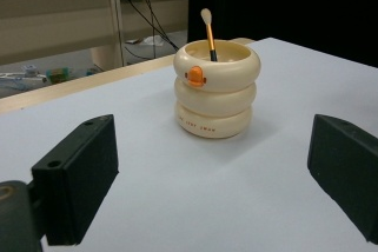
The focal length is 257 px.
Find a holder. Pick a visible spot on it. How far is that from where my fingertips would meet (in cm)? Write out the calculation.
Where the fingertips would meet: at (215, 128), depth ≈ 11.4 cm
Holder: at (216, 88), depth ≈ 27.4 cm
Forward = object depth - fingertip depth = 27.4 - 11.4 = 16.0 cm
Right of the fingertips ≈ 1.5 cm
Down from the fingertips ≈ -3.1 cm
Distance = √(forward² + right² + down²) = √(16.0² + 1.5² + (-3.1)²) = 16.4 cm
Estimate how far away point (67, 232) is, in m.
0.070
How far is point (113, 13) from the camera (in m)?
1.603
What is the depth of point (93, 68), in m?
2.133
